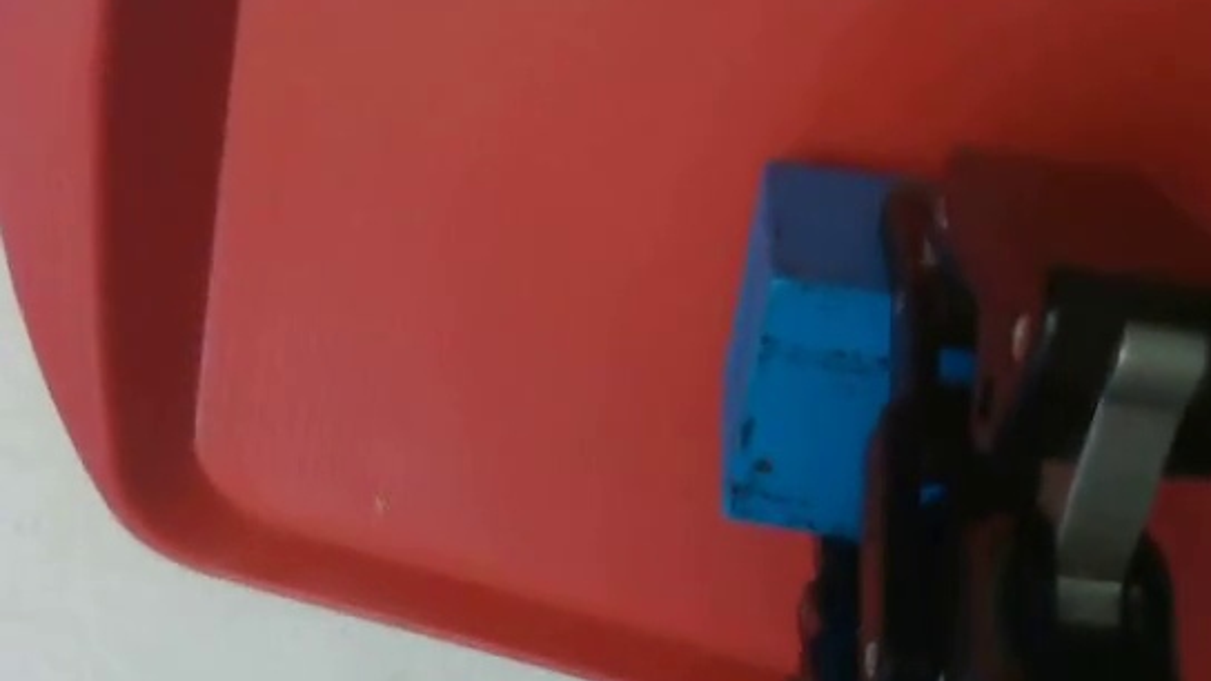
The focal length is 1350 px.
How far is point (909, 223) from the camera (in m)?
0.220
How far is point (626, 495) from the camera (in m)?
0.321
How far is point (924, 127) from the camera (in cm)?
26.4
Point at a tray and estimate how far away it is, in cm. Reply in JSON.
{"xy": [379, 252], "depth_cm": 28.7}
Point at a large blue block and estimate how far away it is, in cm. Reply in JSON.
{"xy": [809, 363], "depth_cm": 22.8}
